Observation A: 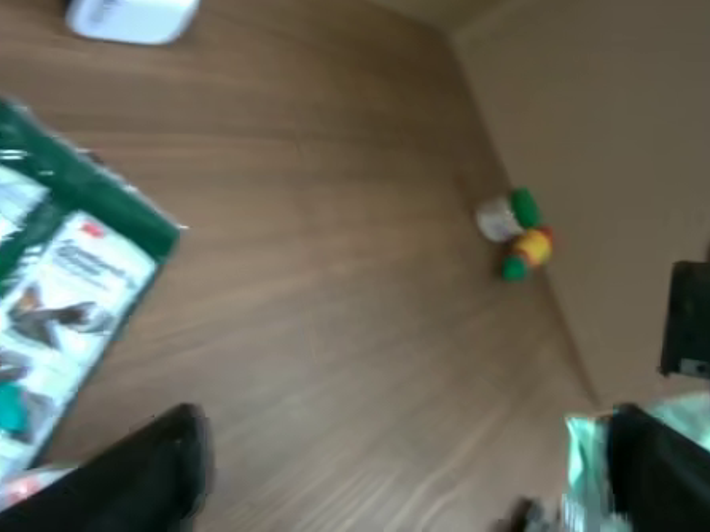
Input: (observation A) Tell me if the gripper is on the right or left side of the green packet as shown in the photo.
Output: right
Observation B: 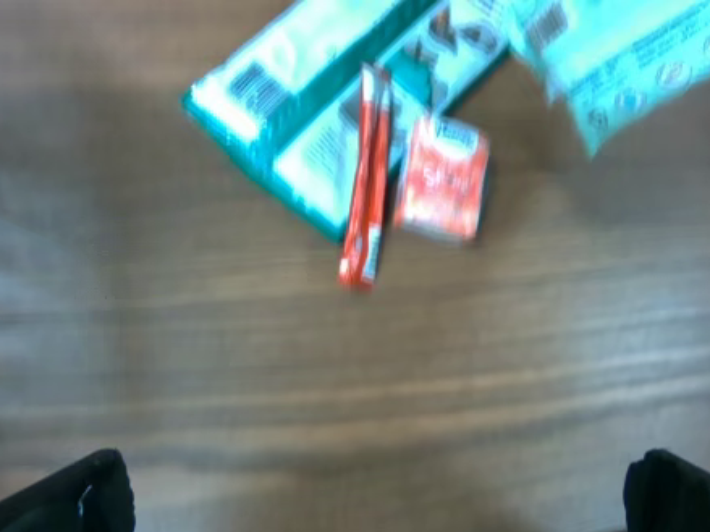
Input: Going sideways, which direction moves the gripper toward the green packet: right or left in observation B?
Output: right
